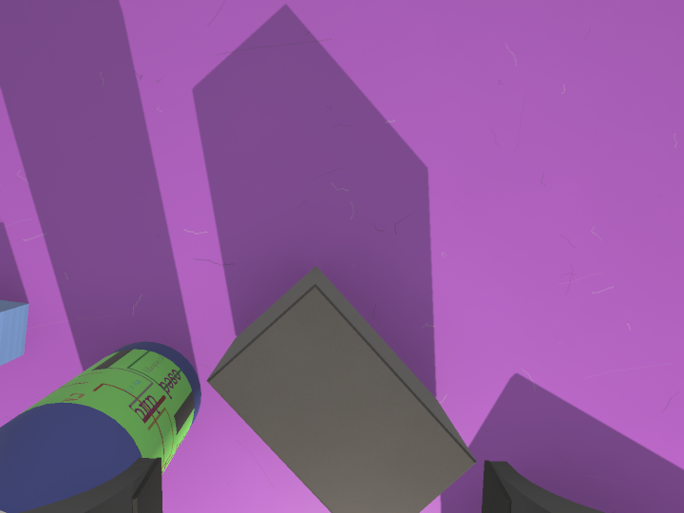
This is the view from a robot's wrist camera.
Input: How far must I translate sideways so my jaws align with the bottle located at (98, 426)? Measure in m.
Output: left: 0.067 metres
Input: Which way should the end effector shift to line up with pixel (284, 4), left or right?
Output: left
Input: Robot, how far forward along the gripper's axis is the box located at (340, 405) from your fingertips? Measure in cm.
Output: 5.0 centimetres
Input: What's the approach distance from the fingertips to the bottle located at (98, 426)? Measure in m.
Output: 0.025 metres
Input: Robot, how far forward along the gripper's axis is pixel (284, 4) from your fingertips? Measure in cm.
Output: 12.7 centimetres
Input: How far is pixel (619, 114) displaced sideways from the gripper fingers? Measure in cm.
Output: right: 13.6 centimetres
